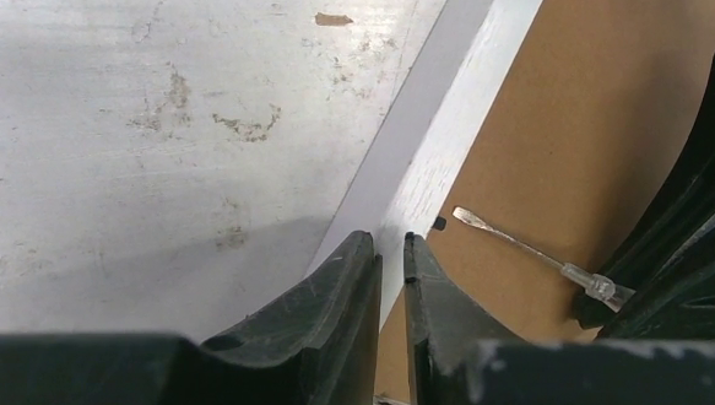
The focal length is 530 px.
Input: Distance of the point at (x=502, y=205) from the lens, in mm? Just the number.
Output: 192
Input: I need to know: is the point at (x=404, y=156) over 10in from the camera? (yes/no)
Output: no
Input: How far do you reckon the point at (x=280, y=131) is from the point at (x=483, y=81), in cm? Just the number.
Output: 6.7
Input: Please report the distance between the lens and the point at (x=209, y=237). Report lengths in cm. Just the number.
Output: 15.6
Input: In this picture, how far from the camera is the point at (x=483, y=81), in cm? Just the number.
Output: 16.8
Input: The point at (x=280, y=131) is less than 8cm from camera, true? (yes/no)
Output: no
